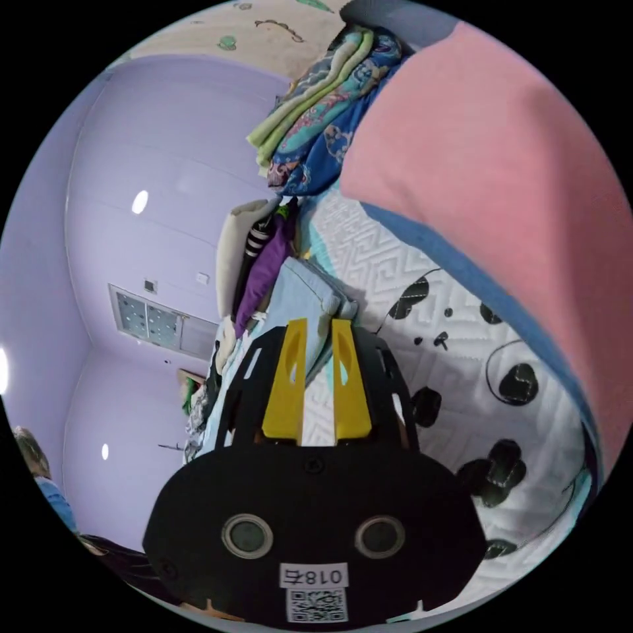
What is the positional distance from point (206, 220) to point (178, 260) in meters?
0.42

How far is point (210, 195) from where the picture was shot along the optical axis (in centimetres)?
93.5

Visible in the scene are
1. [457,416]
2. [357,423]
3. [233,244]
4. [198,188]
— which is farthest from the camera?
[198,188]

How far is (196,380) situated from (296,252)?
8.324 feet

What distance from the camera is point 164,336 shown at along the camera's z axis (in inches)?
69.89

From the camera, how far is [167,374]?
2.30m

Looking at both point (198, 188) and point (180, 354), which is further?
point (180, 354)

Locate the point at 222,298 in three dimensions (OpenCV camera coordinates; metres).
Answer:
(-0.261, -0.071, 0.463)

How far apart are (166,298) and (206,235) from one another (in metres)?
0.81

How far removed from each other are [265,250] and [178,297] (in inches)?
62.26

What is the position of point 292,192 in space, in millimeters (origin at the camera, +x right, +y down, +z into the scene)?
(-74, -366, 439)

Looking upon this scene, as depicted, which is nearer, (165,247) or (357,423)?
(357,423)

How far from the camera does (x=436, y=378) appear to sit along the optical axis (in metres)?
0.11

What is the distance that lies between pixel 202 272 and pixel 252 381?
1.63m

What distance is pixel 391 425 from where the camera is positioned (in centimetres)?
6.1

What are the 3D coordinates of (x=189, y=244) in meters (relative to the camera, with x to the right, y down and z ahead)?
(-0.982, -0.604, 1.144)

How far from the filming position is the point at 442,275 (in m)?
0.13

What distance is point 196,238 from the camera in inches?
44.21

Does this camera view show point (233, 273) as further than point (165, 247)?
No

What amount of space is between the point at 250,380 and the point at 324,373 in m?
0.15

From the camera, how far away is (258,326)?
50.9cm

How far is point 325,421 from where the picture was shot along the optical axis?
19.4 cm

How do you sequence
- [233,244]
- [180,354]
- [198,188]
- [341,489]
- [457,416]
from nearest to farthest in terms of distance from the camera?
[341,489] → [457,416] → [233,244] → [198,188] → [180,354]
